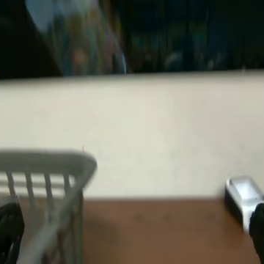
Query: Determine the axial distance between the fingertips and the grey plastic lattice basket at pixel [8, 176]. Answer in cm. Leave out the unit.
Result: 26
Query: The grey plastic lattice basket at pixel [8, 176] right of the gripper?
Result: no
